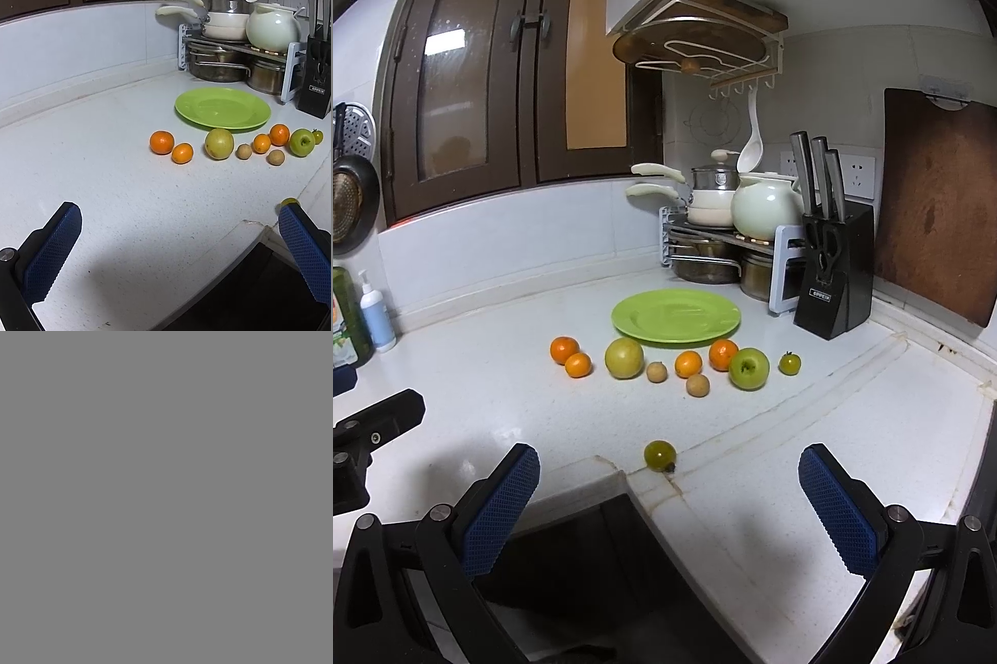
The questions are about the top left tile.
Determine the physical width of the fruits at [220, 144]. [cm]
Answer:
4.9 cm
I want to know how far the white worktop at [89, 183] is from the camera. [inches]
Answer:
13.6 in
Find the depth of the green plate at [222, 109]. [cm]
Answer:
56.4 cm
